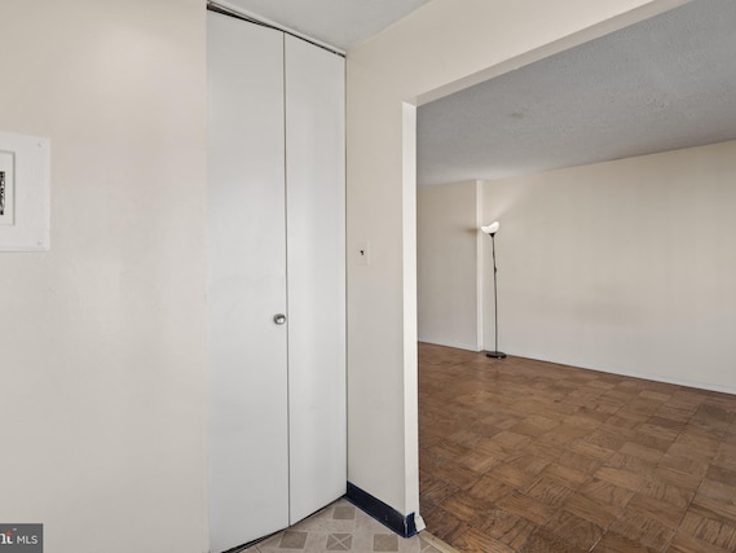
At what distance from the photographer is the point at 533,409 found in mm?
3276

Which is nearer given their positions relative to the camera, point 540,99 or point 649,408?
point 540,99

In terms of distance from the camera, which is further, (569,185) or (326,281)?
(569,185)

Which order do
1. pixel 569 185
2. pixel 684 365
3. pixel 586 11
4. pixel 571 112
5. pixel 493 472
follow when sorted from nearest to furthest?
pixel 586 11 < pixel 493 472 < pixel 571 112 < pixel 684 365 < pixel 569 185

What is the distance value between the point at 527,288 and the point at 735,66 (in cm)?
311

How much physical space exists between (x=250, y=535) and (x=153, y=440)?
730 mm

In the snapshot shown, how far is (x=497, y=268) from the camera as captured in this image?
528 cm

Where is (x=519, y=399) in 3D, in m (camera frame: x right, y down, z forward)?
(1.38, 1.12, 3.53)

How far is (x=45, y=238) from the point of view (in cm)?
116

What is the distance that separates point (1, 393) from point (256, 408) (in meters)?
0.87

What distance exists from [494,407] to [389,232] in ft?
7.43

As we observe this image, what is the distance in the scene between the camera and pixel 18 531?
112 centimetres

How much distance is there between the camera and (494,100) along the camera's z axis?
267 cm

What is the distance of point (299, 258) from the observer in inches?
73.4

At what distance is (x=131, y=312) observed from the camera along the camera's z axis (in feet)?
4.26

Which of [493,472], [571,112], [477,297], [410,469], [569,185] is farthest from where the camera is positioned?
[477,297]

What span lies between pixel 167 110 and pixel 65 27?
333mm

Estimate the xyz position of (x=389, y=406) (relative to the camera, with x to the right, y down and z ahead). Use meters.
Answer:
(0.10, 0.62, 1.84)

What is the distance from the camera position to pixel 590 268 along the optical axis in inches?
174

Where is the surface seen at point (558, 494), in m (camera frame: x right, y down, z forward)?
(1.03, 1.18, 2.09)

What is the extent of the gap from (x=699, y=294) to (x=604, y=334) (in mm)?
937

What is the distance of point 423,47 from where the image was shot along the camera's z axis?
5.48ft

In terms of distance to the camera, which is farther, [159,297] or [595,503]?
[595,503]
